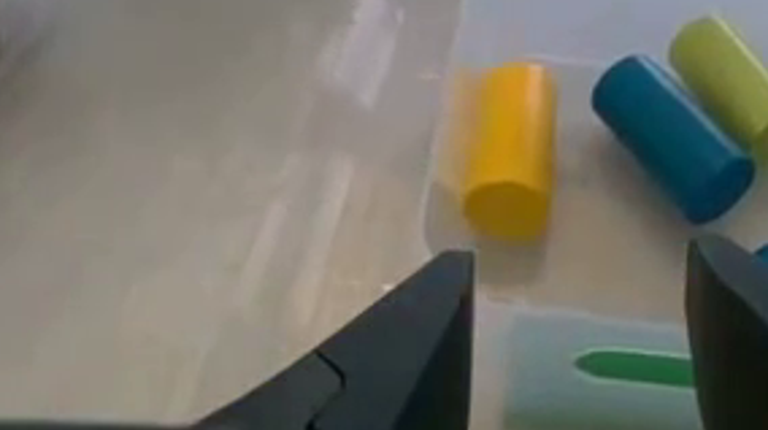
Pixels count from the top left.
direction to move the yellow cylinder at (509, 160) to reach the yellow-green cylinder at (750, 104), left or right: right
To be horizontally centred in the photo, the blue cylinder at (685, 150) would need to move left.
